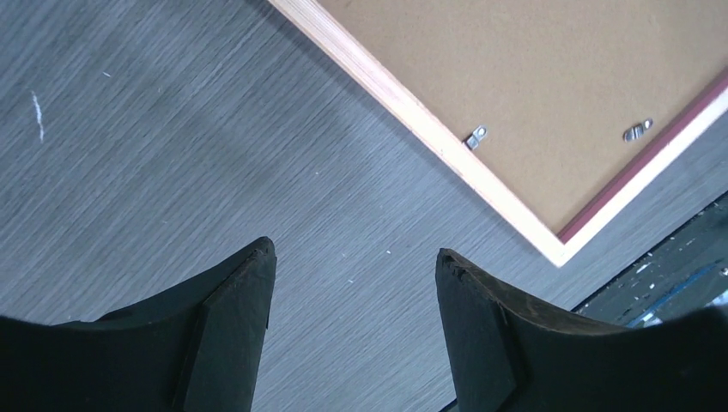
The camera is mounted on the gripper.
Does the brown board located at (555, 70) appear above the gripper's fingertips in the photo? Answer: Yes.
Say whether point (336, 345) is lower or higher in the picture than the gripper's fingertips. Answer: Lower.
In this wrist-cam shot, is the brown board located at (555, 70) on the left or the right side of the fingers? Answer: Right.
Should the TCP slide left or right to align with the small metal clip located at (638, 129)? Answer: Right.
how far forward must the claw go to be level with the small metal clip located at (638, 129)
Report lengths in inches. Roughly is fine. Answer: 5 in.
